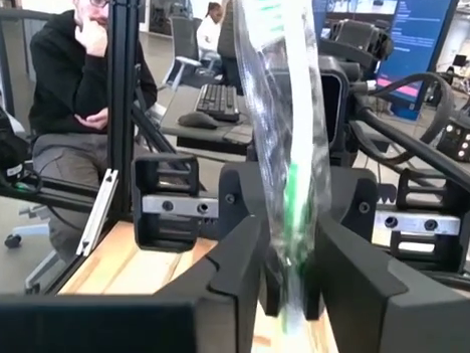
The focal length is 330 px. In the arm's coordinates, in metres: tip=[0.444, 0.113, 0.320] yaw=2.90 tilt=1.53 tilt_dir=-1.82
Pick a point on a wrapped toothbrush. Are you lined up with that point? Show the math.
Wrapped toothbrush: pixel (288, 192)
Where the gripper would land if lowered straight down: (288, 228)
Error right in the image ≈ -0.003 m
Error up in the image ≈ -0.004 m
Image right, in the arm's axes = (cos(yaw), sin(yaw)) = (cos(2.90), sin(2.90)) = (-0.971, 0.239)
Image up, in the arm's axes = (-sin(yaw), cos(yaw)) = (-0.239, -0.971)
Move = error right × image right + error up × image up = -0.003 × (-0.971, 0.239) + (-0.004) × (-0.239, -0.971) = (0.004, 0.003) m
Target = tip + move = (0.444, 0.113) + (0.004, 0.003) = (0.448, 0.116) m
Distance to move = √(0.004² + 0.003²) = 0.005 m
Lined up (within 0.02 m)? 0.005 < 0.02, so yes
